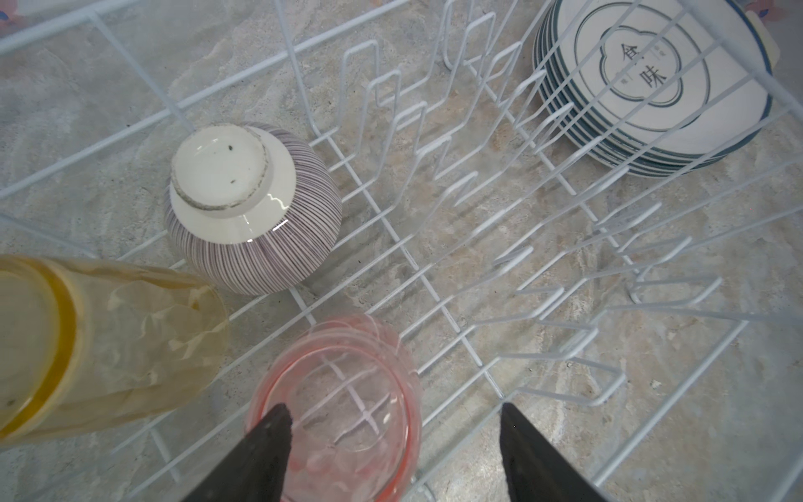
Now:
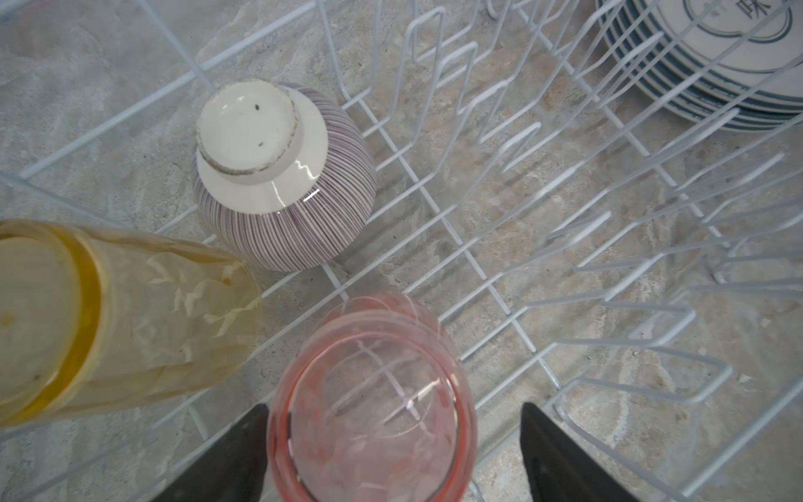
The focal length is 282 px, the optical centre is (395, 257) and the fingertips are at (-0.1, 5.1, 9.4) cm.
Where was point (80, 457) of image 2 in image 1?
[26, 488]
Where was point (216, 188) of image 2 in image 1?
[189, 221]
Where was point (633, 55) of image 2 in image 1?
[558, 113]
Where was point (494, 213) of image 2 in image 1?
[449, 241]
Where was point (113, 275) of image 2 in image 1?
[88, 305]
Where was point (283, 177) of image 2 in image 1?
[254, 211]
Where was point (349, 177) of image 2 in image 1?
[315, 210]
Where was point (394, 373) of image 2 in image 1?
[356, 387]
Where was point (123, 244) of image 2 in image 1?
[97, 275]
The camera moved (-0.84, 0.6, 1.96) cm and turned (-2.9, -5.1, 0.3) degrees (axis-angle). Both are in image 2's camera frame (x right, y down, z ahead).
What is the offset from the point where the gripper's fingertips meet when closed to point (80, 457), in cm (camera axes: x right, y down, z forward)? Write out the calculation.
Match in image 1: (26, 488)
Lens distortion: small
Without the rotation = (26, 488) rotated by (2.9, 5.1, -0.3) degrees = (99, 446)
Disparity in x = 99 - 80 = 19 px
Pixels from centre = 99 - 395 = -296 px
Depth = (focal length * move right - pixels from centre * move ahead) / disparity = (282 * (-0.84) - (-296) * 1.96) / 19 = (-236.88 - (-580.16)) / 19 = 343.28 / 19 = 18.1 cm
Right of the camera: about -20.3 cm
Down from the camera: about 12.0 cm
Offset = (right, down, depth) - fingertips = (-20.3, 12.0, 18.1) - (-0.1, 5.1, 9.4) = (-20.2, 6.9, 8.7) cm
Would closing now pinch that exact spot? no
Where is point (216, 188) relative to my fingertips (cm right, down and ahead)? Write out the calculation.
Match in image 1: (189, 221)
Lens distortion: small, but non-square pixels can throw off triangulation
Depth: about 14.2 cm
Right of the camera: about -9.0 cm
Down from the camera: about -3.2 cm
Offset = (right, down, depth) - fingertips = (-9.0, -3.2, 14.2) - (-0.1, 5.1, 9.4) = (-8.9, -8.3, 4.8) cm
Would closing now pinch that exact spot? no
